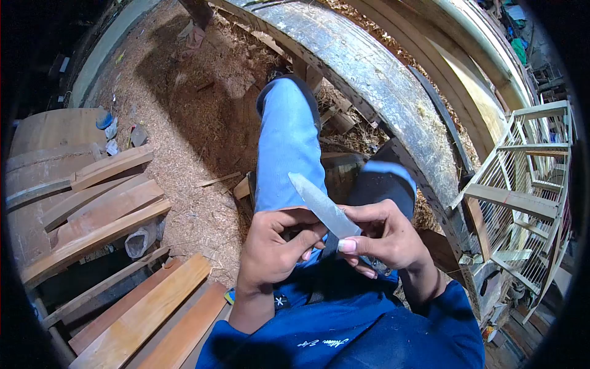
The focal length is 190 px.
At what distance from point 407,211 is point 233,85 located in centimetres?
96.7

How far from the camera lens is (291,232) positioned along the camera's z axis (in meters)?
0.246

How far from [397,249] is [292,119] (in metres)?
0.273

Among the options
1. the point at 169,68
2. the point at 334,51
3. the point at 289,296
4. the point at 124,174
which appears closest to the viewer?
the point at 334,51

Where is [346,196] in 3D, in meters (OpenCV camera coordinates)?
(0.145, 0.028, 0.535)

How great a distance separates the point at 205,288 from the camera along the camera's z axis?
0.824 m

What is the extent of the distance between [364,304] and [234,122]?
3.045 ft

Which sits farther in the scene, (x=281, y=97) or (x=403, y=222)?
(x=281, y=97)

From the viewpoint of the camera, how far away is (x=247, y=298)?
23.1 centimetres

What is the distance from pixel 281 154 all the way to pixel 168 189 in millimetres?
891

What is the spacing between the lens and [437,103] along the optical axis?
0.845 feet

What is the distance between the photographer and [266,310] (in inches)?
10.56

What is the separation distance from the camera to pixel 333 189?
21.12 inches

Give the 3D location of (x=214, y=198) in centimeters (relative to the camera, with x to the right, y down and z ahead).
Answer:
(-39.6, 5.3, 85.4)

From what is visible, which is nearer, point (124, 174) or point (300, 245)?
point (300, 245)

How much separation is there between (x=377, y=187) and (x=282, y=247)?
33.7 centimetres

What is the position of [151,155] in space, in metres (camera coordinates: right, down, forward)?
(-0.872, -0.191, 0.888)

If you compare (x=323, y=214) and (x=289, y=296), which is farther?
(x=289, y=296)

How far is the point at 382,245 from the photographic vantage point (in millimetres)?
184

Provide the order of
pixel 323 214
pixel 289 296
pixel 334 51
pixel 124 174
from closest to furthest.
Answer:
pixel 323 214 → pixel 334 51 → pixel 289 296 → pixel 124 174

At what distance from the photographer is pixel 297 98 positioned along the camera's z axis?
0.332 metres

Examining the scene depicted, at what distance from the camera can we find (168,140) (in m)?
0.896

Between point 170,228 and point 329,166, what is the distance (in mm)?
943
